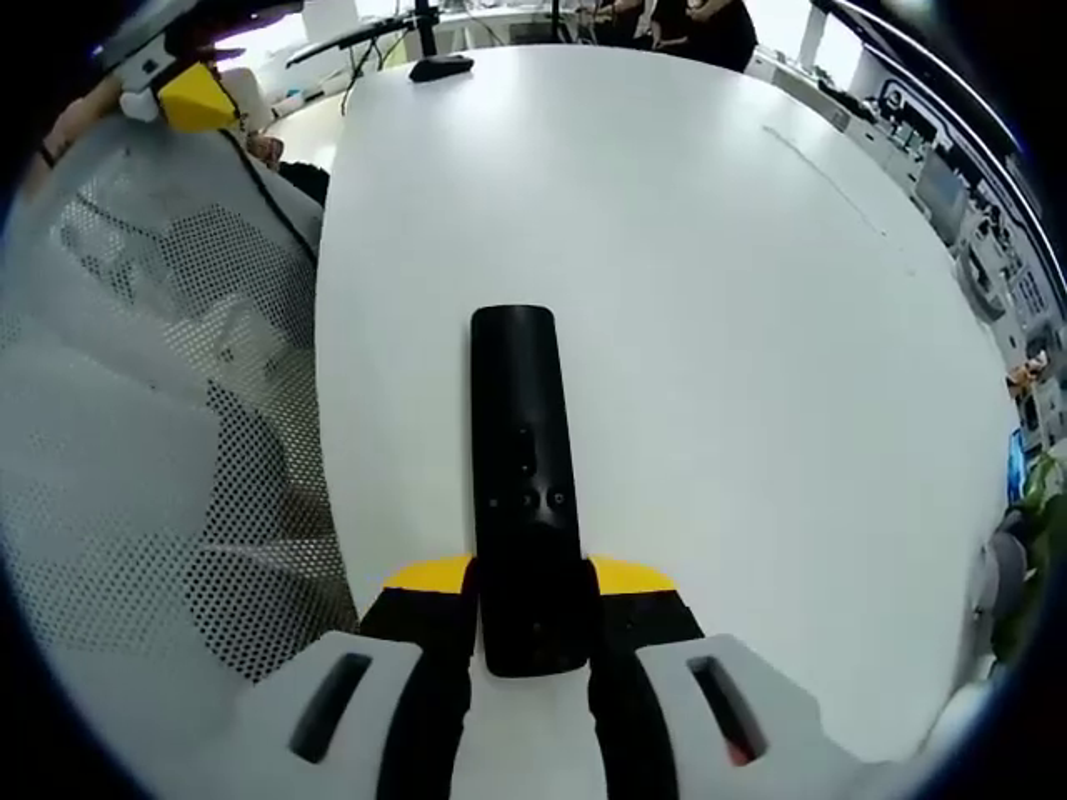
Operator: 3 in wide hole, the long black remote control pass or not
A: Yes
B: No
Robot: A
